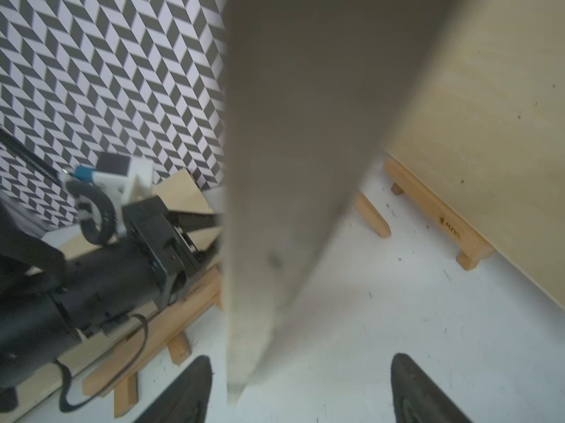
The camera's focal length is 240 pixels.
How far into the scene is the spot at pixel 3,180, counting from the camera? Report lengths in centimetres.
Roughly 56.4 cm from the viewpoint.
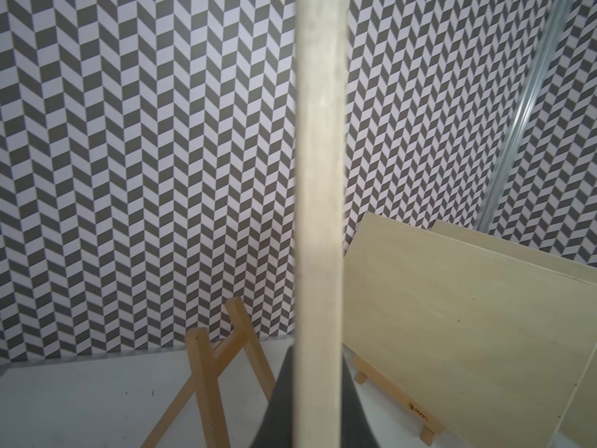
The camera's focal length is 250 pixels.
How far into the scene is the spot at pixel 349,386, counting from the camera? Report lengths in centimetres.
Roughly 7.5 cm from the viewpoint.
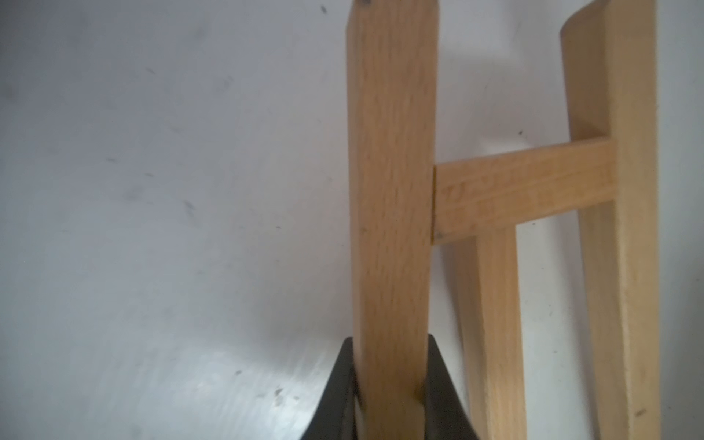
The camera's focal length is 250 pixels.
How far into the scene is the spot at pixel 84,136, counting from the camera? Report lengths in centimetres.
Roughly 9.2 cm from the viewpoint.
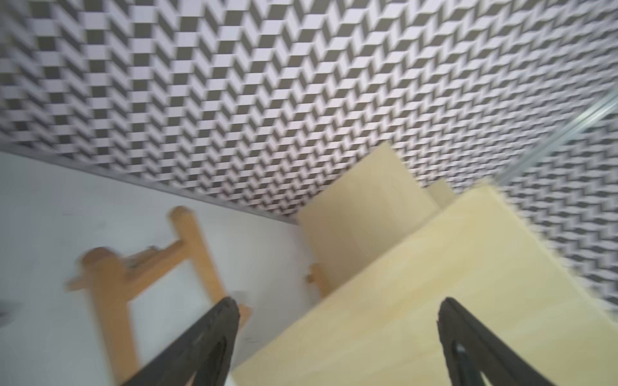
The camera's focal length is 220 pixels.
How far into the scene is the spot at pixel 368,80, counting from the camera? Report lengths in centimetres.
Roughly 42.2 cm from the viewpoint.
